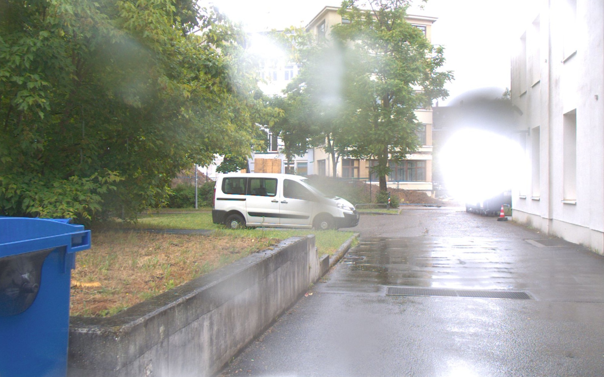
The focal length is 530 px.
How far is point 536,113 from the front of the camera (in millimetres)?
17511

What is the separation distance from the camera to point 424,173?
64.4m

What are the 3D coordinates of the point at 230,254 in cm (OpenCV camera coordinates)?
(-80, 69, 586)

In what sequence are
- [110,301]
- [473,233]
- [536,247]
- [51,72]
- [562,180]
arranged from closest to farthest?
[110,301] → [51,72] → [536,247] → [562,180] → [473,233]

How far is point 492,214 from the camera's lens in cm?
2595

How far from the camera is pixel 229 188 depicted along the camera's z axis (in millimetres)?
17454

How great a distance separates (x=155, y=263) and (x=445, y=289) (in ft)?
15.6

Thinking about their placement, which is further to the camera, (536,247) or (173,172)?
(536,247)

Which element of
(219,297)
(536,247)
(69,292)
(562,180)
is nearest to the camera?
(69,292)

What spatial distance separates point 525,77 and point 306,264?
51.7ft

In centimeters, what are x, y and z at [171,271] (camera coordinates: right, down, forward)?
(-112, 68, 457)

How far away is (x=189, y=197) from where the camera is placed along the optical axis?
3195 centimetres

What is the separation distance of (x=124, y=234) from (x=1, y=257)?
6.29 meters

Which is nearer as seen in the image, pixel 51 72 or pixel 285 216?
pixel 51 72

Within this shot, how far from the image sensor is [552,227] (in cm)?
1554

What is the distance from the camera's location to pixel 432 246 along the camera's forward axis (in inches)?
528

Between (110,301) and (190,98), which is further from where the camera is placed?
(190,98)

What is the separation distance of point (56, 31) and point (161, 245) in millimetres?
2603

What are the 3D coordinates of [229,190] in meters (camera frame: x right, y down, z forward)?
(-2.42, 0.07, 17.60)

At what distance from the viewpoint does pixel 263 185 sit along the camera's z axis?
18903 millimetres

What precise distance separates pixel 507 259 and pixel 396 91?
68.7ft

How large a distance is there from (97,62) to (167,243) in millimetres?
2500

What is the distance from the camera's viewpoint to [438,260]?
11293 millimetres
